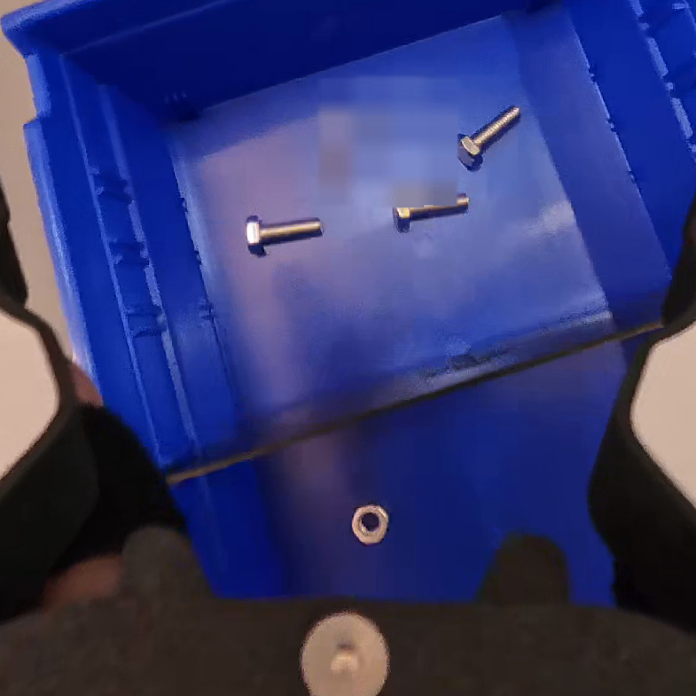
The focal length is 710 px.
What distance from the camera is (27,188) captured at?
0.995 feet

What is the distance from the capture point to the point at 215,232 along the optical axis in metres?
0.30

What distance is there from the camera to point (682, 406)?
7.6 cm

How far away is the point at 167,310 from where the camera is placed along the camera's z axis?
25.7cm

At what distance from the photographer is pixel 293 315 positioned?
0.977 ft

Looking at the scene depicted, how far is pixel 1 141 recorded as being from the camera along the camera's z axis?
0.30 meters

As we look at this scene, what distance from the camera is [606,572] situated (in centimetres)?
29.6

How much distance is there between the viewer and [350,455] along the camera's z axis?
30.0 centimetres
